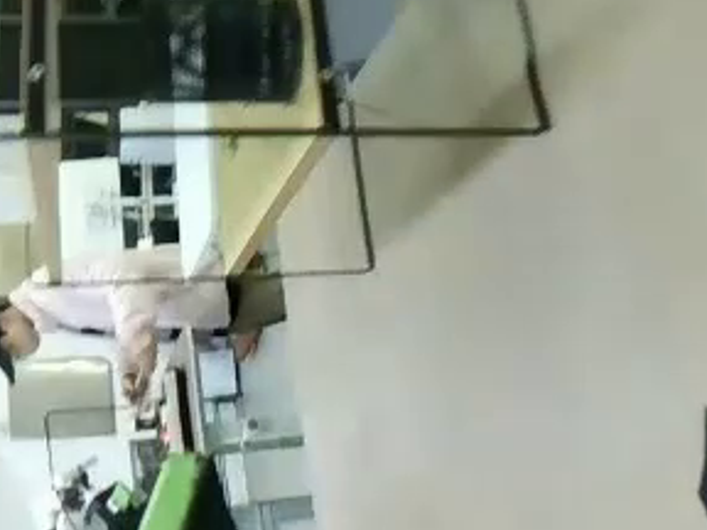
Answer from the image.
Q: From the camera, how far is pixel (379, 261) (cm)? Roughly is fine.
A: 94 cm
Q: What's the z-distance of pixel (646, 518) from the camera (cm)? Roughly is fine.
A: 51 cm
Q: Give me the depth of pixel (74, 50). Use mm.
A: 534 mm
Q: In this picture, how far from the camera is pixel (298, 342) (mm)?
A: 1286 mm
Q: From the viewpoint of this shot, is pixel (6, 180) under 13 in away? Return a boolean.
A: false
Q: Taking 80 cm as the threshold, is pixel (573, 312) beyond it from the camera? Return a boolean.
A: false
